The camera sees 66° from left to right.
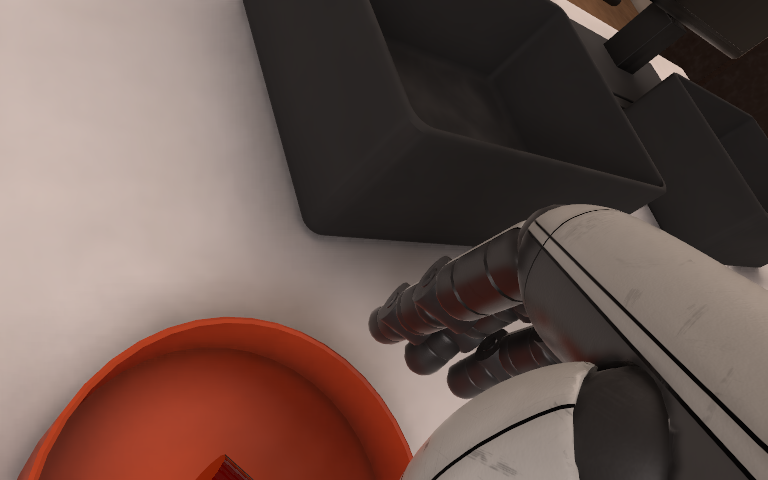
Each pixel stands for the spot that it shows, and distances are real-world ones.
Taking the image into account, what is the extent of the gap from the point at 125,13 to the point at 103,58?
1.85 inches

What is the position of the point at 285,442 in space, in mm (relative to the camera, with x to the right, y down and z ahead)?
(-47, 98, 284)

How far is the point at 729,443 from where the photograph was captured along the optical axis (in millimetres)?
79

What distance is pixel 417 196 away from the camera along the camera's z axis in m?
0.360

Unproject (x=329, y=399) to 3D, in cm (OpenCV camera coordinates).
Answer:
(-2.9, 8.4, 31.1)

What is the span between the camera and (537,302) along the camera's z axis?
0.142m

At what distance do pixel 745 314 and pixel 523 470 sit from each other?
4.3 cm

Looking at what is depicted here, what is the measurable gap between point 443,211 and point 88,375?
230mm

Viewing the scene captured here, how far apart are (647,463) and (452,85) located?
524 millimetres

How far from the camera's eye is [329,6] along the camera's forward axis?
357 millimetres

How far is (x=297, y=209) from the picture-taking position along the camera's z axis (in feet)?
1.226

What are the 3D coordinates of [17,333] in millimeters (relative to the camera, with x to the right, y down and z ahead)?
(-150, 38, 240)

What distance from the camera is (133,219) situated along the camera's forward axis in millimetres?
299

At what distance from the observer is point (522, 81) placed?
1.986ft

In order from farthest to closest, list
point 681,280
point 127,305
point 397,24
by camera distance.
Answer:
point 397,24 > point 127,305 > point 681,280

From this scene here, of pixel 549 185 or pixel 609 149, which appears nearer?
pixel 549 185

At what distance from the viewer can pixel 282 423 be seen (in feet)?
0.944

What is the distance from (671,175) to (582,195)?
372 mm

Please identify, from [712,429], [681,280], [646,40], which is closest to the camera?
[712,429]

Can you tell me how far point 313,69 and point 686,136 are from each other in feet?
1.813

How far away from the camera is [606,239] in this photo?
13.2cm

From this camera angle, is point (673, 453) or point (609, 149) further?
point (609, 149)

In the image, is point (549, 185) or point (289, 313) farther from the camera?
point (549, 185)
